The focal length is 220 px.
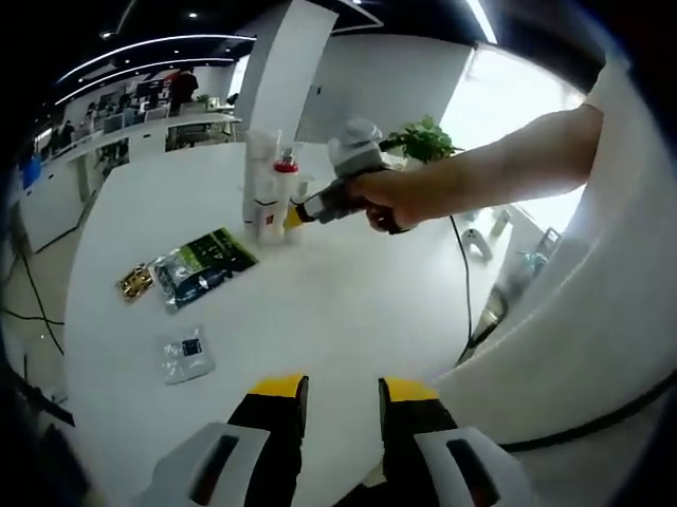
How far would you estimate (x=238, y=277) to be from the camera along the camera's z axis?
11.65 inches

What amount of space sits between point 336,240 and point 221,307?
0.838ft

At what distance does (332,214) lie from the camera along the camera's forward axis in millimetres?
302

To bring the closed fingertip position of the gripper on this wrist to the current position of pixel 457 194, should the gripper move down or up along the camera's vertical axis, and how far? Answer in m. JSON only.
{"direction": "up", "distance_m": 0.138}

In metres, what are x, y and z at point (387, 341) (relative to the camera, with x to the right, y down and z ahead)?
(0.057, 0.091, 0.293)

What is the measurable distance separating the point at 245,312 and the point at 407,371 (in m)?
0.222

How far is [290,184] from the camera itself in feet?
1.089

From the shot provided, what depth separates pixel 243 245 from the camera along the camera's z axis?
1.140ft

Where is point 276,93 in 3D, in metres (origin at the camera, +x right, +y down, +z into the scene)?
(-0.824, -2.175, 1.913)

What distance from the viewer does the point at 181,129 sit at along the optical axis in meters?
1.948

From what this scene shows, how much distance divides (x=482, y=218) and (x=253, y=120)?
258.9 centimetres

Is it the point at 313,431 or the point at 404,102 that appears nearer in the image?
the point at 313,431

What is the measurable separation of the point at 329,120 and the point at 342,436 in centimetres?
359.4

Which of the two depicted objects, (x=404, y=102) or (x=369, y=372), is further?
(x=404, y=102)

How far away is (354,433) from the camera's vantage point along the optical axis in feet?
0.627

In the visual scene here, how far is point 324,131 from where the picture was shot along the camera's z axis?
289.7 centimetres

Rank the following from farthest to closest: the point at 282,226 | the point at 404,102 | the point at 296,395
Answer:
the point at 404,102
the point at 282,226
the point at 296,395

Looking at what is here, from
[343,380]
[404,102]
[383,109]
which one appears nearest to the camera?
[343,380]

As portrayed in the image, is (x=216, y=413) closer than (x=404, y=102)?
Yes

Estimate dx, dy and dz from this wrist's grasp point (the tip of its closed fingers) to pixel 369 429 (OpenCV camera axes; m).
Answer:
(0.028, 0.115, 0.074)

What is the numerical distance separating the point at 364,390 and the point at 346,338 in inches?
2.83

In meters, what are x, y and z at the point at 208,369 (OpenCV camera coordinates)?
(-0.147, 0.101, 0.193)

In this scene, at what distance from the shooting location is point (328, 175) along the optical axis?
0.720 meters

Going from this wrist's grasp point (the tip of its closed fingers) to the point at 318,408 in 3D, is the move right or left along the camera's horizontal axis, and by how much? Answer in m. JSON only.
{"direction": "left", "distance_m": 0.025}

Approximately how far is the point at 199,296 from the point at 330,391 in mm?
207

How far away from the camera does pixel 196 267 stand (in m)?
0.280

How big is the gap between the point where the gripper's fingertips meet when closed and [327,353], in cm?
14.0
